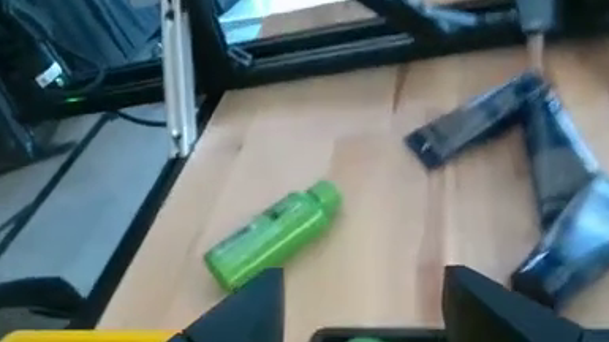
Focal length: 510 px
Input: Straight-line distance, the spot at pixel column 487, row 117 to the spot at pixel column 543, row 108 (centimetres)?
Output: 3.7
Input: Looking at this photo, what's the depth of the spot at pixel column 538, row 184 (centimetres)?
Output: 30.7
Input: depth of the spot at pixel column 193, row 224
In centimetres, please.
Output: 39.0
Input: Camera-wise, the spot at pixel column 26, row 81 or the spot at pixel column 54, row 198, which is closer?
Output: spot at pixel column 26, row 81
